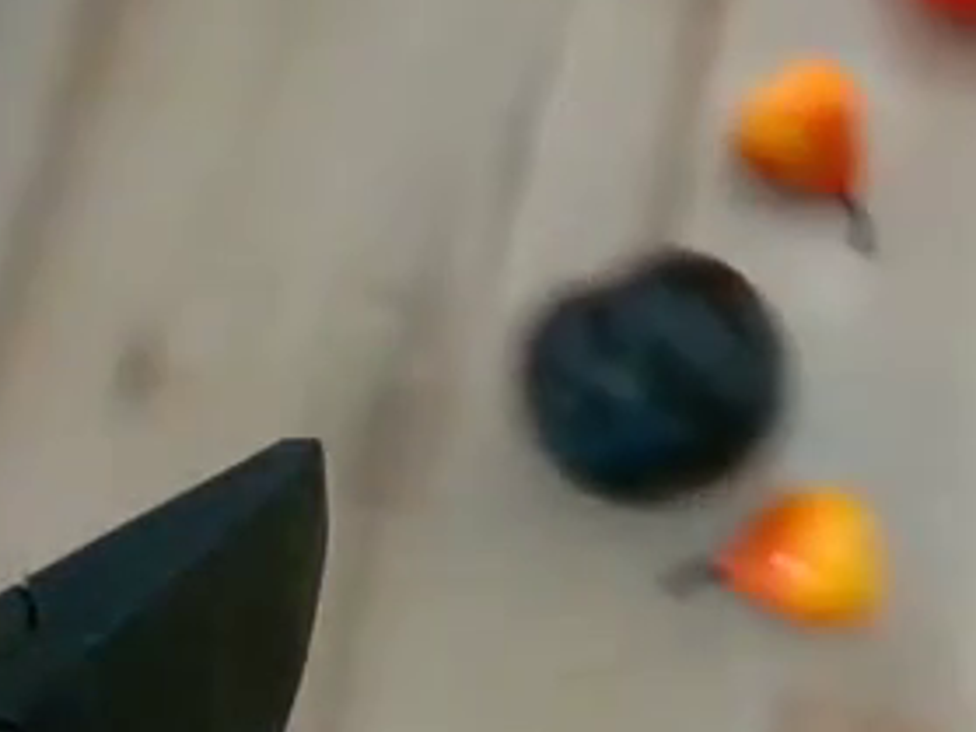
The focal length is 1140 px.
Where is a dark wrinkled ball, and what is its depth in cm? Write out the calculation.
Pixel: (655, 348)
Edges: (535, 433), (776, 327)
Size in pixels = sqrt((776 - 535)^2 + (433 - 327)^2) = 263 px
Real size ≈ 5.4 cm
Depth = focal length * real size / size in pixels = 1140 * 5.4 / 263 = 23.4 cm
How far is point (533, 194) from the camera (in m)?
0.289
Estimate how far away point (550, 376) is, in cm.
22.9
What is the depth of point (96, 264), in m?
0.294
